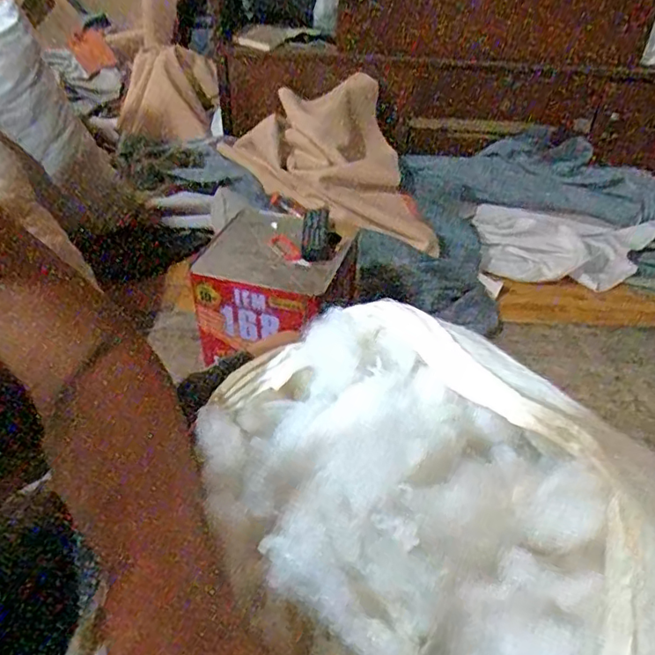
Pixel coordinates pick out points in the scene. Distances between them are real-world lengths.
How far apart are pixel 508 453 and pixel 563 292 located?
3.259ft

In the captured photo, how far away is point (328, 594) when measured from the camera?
22.2cm

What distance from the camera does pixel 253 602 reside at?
0.239 metres

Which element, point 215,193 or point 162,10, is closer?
point 215,193

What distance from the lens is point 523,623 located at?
0.659 feet

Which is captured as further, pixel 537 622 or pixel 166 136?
pixel 166 136

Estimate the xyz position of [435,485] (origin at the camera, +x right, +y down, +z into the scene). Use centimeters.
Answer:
(4.7, 6.9, 25.0)

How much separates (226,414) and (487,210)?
3.317 ft

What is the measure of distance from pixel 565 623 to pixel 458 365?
12.7cm

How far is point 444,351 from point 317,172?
924mm

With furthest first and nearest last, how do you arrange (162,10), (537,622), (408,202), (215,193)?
(162,10) → (215,193) → (408,202) → (537,622)

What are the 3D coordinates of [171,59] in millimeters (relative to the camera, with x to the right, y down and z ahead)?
(-401, -688, 1470)

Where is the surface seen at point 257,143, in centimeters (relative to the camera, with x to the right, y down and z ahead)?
(-15.1, -39.6, 123.7)

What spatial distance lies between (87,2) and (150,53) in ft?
0.866

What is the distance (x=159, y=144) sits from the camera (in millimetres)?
1396

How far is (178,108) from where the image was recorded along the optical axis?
1.457 m

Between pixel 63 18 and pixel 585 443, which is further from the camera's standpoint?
pixel 63 18

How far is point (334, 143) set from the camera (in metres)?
1.157

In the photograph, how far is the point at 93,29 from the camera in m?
1.554

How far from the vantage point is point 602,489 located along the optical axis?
223mm

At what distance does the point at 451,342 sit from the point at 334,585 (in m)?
0.136

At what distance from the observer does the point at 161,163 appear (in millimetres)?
1379

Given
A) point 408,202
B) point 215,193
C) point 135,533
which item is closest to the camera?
point 135,533
